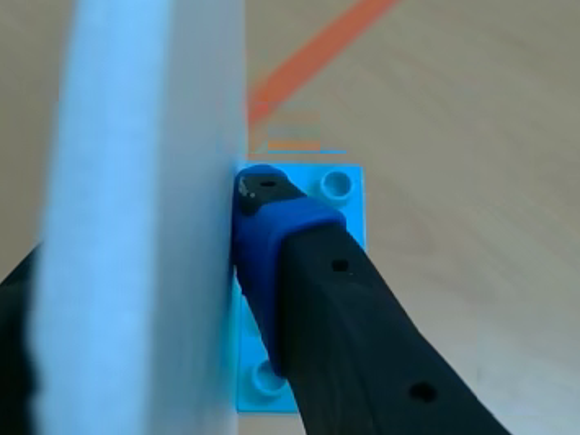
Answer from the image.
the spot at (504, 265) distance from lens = 34.2 cm
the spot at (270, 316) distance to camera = 11.0 cm
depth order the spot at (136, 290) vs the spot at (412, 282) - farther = The spot at (412, 282)
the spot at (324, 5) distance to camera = 43.6 cm
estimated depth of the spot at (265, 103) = 37.8 cm
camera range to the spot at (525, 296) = 33.4 cm
